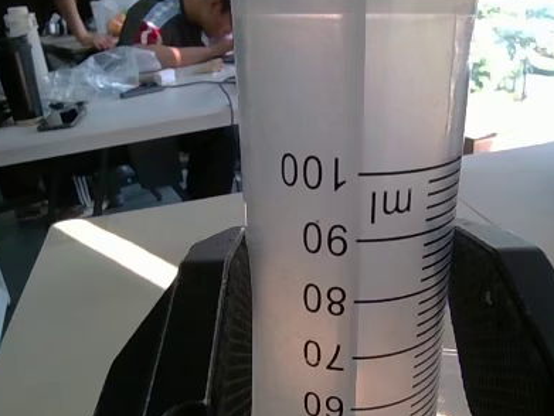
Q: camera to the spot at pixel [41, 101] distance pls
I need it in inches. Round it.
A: That's 53 in.
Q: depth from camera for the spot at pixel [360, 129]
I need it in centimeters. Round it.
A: Somewhere near 8 cm.
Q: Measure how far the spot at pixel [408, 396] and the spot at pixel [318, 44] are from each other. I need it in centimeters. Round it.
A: Straight line: 6 cm.
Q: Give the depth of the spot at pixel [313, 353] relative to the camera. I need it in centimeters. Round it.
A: Approximately 9 cm.
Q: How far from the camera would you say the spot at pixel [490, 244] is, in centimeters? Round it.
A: Roughly 8 cm from the viewpoint.
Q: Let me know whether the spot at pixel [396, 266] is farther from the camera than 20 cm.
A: no
